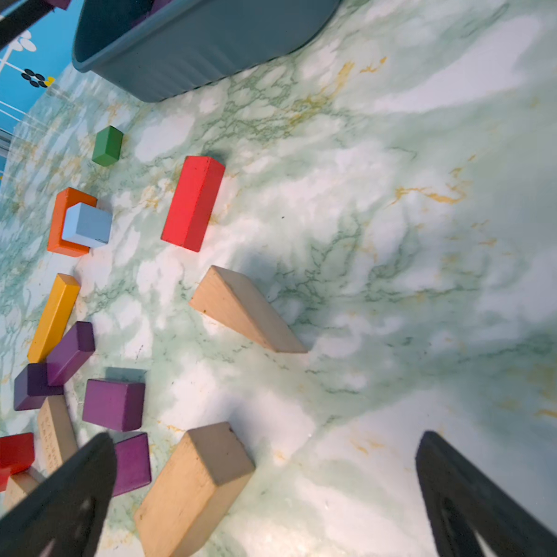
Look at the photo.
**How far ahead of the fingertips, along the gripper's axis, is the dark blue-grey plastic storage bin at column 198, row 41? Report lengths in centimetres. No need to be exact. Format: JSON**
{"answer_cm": 17}

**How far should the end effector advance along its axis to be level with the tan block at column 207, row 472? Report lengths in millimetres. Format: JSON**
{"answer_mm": 24}

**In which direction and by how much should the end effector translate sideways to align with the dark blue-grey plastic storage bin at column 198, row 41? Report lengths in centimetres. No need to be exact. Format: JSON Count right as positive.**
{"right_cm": -4}

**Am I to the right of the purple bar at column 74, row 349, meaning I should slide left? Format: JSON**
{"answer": true}

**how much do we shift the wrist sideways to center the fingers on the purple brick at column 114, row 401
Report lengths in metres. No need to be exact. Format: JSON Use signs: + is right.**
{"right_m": -0.10}

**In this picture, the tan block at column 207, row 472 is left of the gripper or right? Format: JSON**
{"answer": "left"}

